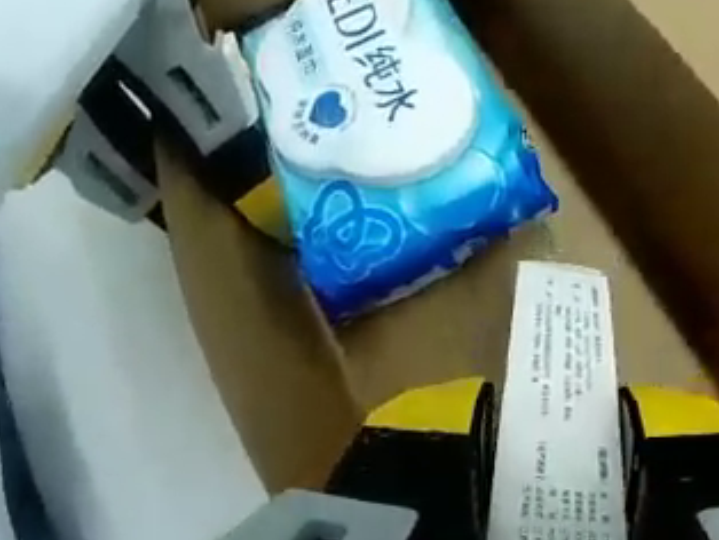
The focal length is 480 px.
| the spot at pixel (259, 239) depth from viewpoint | 20.0 centimetres |
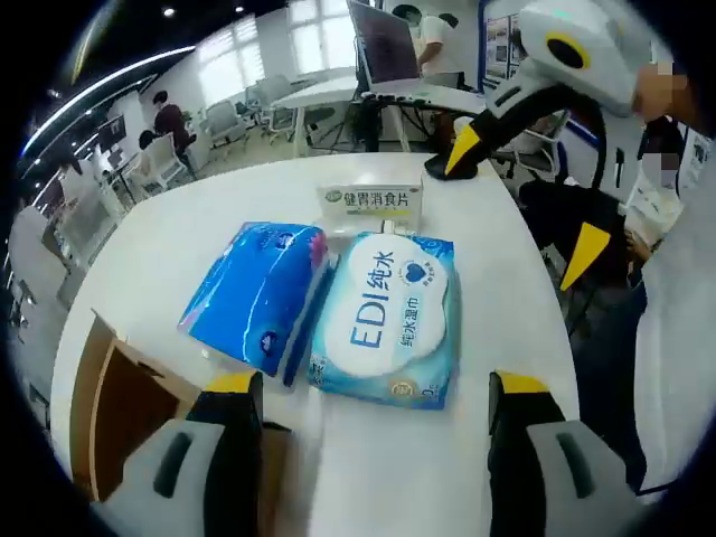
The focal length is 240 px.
| the blue tissue pack seen at (257, 291) depth from viewpoint | 16.1 centimetres |
